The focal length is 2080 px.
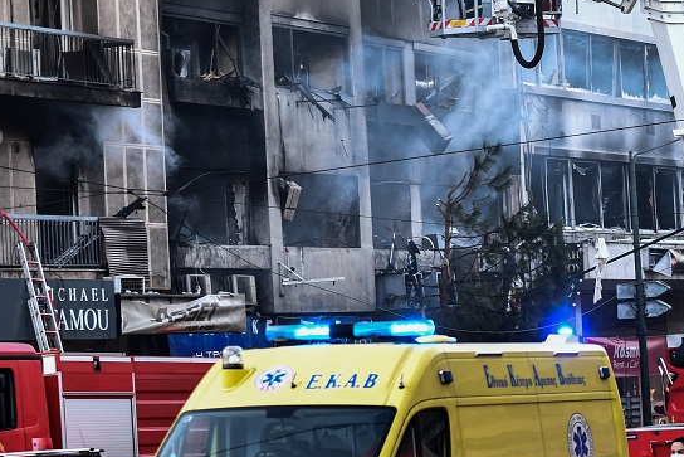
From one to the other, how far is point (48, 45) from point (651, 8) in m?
13.0

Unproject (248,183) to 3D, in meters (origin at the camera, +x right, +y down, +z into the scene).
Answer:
(-1.81, -0.87, 40.02)

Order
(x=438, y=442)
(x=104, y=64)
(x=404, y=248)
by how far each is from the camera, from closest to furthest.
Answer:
(x=438, y=442) → (x=104, y=64) → (x=404, y=248)

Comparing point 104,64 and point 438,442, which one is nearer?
point 438,442

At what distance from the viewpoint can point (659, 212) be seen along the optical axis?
52.7 meters

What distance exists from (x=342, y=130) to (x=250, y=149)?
9.83 feet

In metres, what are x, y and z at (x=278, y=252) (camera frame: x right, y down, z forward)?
(-1.23, 0.46, 40.29)

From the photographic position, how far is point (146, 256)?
36.9 m

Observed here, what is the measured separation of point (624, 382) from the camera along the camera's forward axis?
45606 mm

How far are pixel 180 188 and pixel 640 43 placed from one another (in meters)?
18.7

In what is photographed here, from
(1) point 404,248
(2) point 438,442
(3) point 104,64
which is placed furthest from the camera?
(1) point 404,248

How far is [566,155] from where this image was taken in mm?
49394

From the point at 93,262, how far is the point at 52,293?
6.60 feet

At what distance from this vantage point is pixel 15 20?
35.5 m

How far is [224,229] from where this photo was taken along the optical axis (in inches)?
1567

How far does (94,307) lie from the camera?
1365 inches

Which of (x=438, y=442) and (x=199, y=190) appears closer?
(x=438, y=442)

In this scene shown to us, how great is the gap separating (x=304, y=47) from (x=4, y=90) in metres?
9.46

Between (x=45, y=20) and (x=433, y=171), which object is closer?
(x=45, y=20)

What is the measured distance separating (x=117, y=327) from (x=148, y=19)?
593cm

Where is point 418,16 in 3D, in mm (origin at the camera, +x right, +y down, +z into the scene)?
(1647, -4574, 44923)

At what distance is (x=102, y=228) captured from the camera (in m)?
36.1

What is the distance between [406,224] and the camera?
44.4 m
